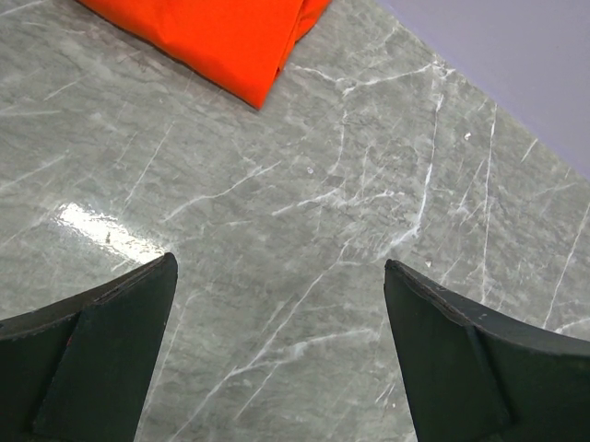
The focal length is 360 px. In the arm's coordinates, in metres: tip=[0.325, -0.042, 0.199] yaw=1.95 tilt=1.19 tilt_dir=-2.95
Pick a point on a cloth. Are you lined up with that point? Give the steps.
Cloth: at (236, 41)
Going straight down, the gripper lands at: (197, 294)
Error right in the image ~ 0.008 m
Error up in the image ~ 0.234 m
Image right, in the arm's axes = (cos(yaw), sin(yaw)) = (cos(1.95), sin(1.95)) = (-0.370, 0.929)
Image up, in the arm's axes = (-sin(yaw), cos(yaw)) = (-0.929, -0.370)
Move = error right * image right + error up * image up = 0.008 * (-0.370, 0.929) + 0.234 * (-0.929, -0.370) = (-0.220, -0.079) m
New position = tip + move = (0.325, -0.042) + (-0.220, -0.079) = (0.105, -0.121) m
Length of the move = sqrt((-0.220)**2 + (-0.079)**2) = 0.234 m
Lined up (within 0.02 m)? 0.234 >= 0.02, so no
